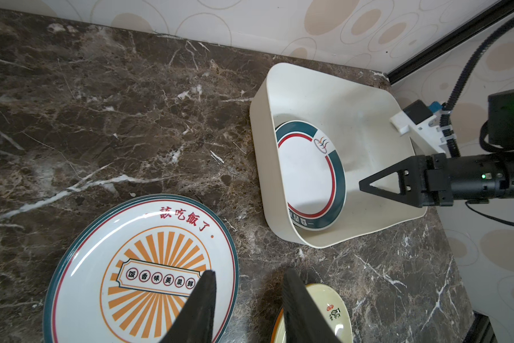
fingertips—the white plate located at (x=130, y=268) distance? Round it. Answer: 18 cm
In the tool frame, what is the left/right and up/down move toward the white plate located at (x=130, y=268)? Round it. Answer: 13 cm left, 9 cm down
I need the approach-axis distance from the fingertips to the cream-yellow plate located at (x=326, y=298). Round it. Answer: 12 cm
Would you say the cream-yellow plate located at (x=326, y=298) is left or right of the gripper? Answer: Right
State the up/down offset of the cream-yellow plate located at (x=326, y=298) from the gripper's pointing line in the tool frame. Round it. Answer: 21 cm down
